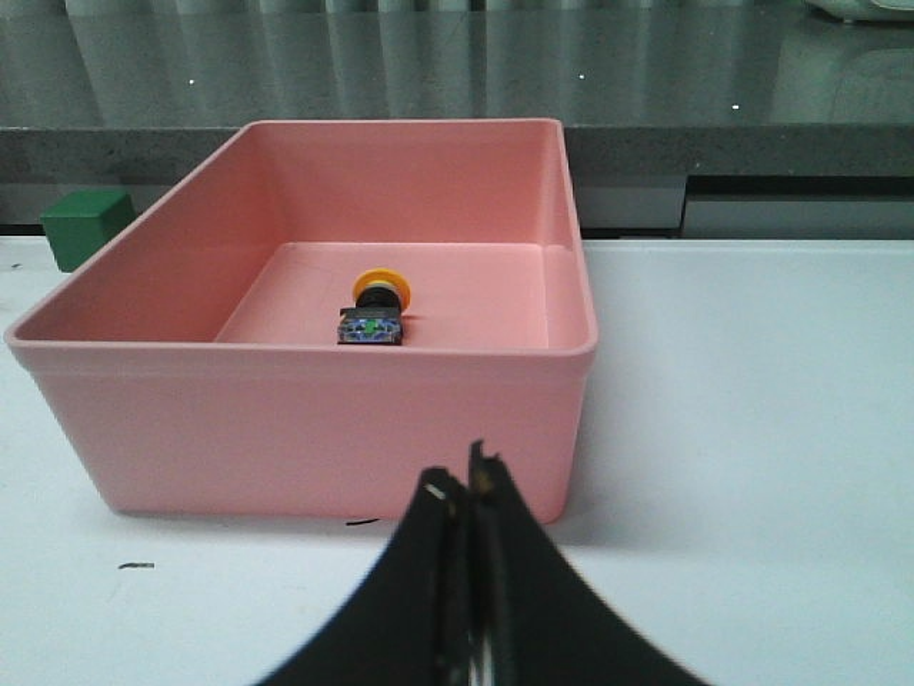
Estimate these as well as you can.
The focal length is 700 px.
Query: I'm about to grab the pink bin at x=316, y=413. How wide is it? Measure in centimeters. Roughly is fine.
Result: 24
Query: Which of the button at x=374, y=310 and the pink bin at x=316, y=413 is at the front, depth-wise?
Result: pink bin
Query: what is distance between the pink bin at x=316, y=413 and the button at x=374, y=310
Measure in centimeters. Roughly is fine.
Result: 15
